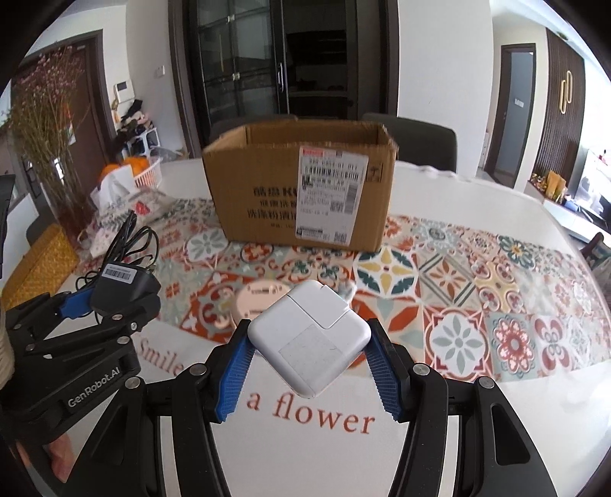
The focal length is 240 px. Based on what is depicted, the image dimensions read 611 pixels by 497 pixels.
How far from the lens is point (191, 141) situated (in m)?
1.549

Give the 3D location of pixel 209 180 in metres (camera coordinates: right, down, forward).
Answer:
(-0.130, -0.109, 0.278)

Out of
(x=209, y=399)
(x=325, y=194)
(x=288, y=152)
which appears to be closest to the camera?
(x=209, y=399)

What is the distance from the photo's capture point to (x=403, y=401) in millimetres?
65

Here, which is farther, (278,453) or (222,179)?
(222,179)

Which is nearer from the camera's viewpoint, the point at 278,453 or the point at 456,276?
the point at 278,453

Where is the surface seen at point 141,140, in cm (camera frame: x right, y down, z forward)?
(-136.2, -99.7, 136.4)

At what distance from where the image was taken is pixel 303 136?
13.83 inches

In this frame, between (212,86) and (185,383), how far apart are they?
1.950m

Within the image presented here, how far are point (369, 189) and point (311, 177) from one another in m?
0.067

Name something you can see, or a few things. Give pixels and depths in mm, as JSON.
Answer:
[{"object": "white charger", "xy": [309, 340], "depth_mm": 96}, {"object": "open cardboard box", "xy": [302, 191], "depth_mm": 270}, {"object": "patterned cloth", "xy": [477, 275], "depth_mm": 283}]

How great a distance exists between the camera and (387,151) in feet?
0.713

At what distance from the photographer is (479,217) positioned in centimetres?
39.4

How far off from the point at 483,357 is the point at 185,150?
2140mm

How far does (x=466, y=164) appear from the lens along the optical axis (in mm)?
1195

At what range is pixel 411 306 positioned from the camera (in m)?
0.257

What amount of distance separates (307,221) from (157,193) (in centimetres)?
36.7

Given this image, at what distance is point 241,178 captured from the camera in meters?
0.270
